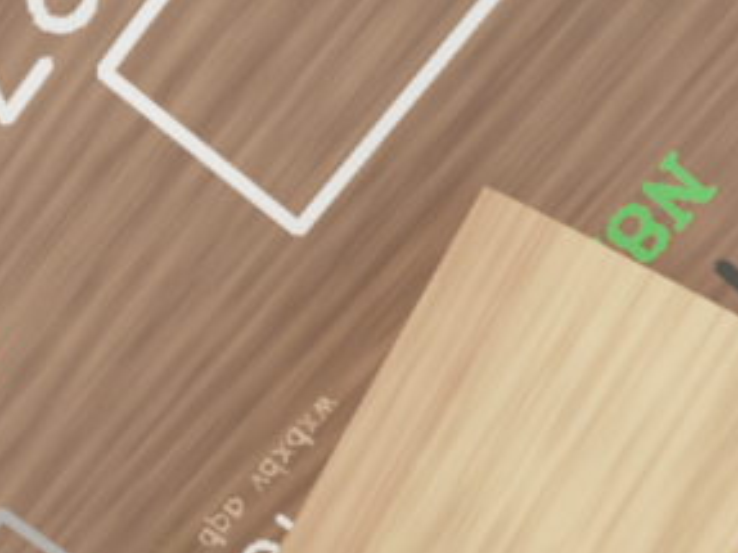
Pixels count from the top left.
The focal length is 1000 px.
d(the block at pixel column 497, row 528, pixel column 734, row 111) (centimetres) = 8.8
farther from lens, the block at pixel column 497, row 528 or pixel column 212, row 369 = pixel column 212, row 369
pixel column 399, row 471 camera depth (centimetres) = 15.4
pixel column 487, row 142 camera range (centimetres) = 18.4
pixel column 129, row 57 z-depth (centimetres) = 17.3
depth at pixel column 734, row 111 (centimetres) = 18.9
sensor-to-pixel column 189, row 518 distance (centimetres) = 19.2
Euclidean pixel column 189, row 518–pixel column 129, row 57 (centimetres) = 8.8
